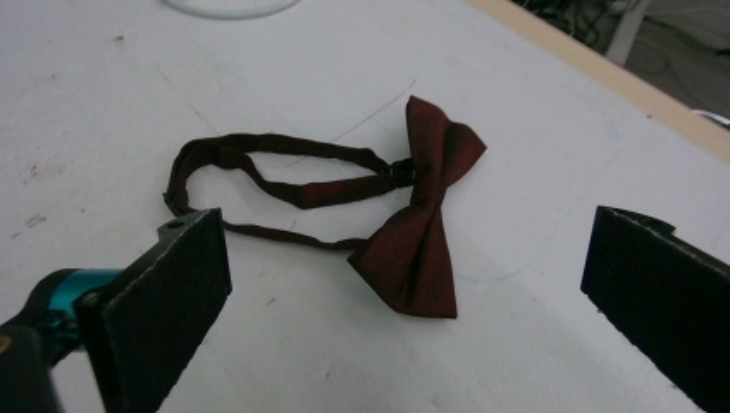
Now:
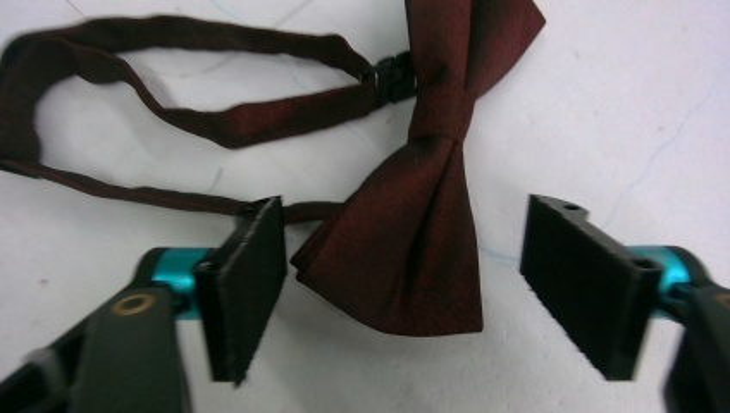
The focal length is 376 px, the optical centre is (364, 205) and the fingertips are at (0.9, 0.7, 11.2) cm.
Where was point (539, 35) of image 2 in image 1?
[483, 154]
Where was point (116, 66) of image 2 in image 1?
[241, 159]
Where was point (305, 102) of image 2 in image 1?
[349, 183]
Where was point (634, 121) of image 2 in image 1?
[543, 204]
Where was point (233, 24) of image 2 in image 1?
[308, 140]
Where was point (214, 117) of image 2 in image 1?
[297, 188]
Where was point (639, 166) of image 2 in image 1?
[548, 229]
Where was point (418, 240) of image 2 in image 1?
[417, 257]
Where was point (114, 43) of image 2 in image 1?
[240, 147]
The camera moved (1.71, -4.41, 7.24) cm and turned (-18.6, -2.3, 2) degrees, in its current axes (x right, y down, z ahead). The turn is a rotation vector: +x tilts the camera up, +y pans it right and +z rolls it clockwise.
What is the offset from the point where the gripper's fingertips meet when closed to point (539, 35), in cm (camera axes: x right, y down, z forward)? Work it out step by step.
Same point in image 1: (483, 154)
Lens distortion: small
Corrected for the turn = (483, 154) rotated by (18.6, 2.3, -2) degrees = (510, 12)
Shift in x = 510 - 539 = -29 px
Pixels from centre = 510 - 364 = 146 px
Depth = (focal length × move right - pixels from centre × move ahead) / shift = (376 × 1.71 - 146 × 7.24) / (-29) = (642.96 - 1057.04) / (-29) = -414.08 / (-29) = 14.3 cm
Right of the camera = (x - centre x) × depth / focal length = (539 - 364) × 14.3 / 376 = 6.7 cm
Down from the camera = (y - centre y) × depth / focal length = (35 - 205) × 14.3 / 376 = -6.5 cm
Offset = (right, down, depth) - fingertips = (6.7, -6.5, 14.3) - (0.9, 0.7, 11.2) = (5.8, -7.2, 3.1) cm
Between the fingers? no
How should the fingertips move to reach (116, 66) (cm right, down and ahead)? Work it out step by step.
Same point in image 1: (241, 159)
Lens distortion: small
Corrected for the turn = (241, 159) rotated by (18.6, 2.3, -2) degrees = (243, 31)
Shift in x = 243 - 116 = 127 px
Pixels from centre = 243 - 364 = -121 px
Depth = (focal length × move right - pixels from centre × move ahead) / shift = (376 × 1.71 - (-121) × 7.24) / 127 = (642.96 - (-876.04)) / 127 = 1519 / 127 = 12.0 cm
Right of the camera = (x - centre x) × depth / focal length = (116 - 364) × 12.0 / 376 = -7.9 cm
Down from the camera = (y - centre y) × depth / focal length = (66 - 205) × 12.0 / 376 = -4.4 cm
Offset = (right, down, depth) - fingertips = (-7.9, -4.4, 12.0) - (0.9, 0.7, 11.2) = (-8.8, -5.1, 0.8) cm
Between the fingers? no
